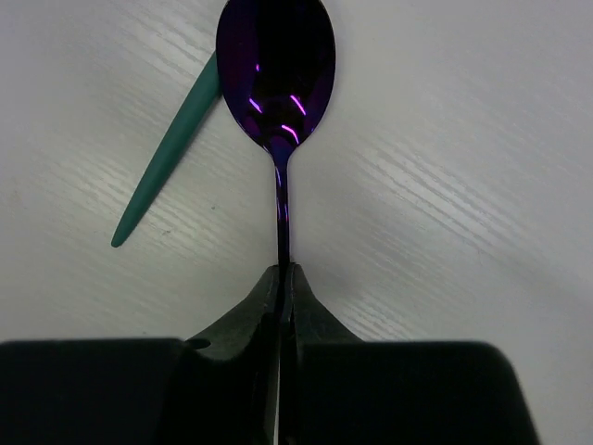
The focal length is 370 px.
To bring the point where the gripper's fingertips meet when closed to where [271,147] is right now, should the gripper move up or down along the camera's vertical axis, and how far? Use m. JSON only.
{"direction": "up", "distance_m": 0.047}

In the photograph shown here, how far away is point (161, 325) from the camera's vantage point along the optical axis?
6.13 inches

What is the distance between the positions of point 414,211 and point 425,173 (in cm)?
1.5

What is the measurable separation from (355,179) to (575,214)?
92mm

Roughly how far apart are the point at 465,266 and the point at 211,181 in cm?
10.9

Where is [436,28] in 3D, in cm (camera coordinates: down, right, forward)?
(-7.1, 5.0, 13.0)

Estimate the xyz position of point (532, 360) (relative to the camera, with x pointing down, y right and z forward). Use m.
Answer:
(0.061, 0.106, 0.164)

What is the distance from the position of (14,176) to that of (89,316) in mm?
63

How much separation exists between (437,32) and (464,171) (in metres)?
0.052

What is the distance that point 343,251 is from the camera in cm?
14.9

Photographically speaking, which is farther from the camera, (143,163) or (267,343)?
(143,163)

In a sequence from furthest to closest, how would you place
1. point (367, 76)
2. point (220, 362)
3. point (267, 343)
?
1. point (367, 76)
2. point (267, 343)
3. point (220, 362)

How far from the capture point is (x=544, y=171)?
0.470 feet

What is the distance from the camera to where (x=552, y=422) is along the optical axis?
6.79 inches

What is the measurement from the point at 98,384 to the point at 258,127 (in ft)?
0.351

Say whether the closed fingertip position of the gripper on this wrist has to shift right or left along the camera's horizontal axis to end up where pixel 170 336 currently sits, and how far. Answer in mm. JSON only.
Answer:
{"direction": "left", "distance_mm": 50}

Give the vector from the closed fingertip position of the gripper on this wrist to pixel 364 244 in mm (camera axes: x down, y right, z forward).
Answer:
(-11, 32, 0)

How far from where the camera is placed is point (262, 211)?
0.145 m

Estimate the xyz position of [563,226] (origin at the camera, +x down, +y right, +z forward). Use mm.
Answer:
(1, 109, 149)

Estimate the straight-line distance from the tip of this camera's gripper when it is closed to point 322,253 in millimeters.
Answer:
17

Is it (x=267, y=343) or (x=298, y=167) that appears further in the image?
(x=298, y=167)

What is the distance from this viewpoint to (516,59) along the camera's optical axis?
133mm

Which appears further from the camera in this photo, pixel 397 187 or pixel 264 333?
pixel 397 187

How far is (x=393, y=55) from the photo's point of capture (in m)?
0.132

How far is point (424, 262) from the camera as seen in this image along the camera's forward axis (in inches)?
5.96

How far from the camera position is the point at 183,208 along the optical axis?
0.144m

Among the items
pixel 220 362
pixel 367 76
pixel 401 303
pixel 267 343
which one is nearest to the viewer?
pixel 220 362
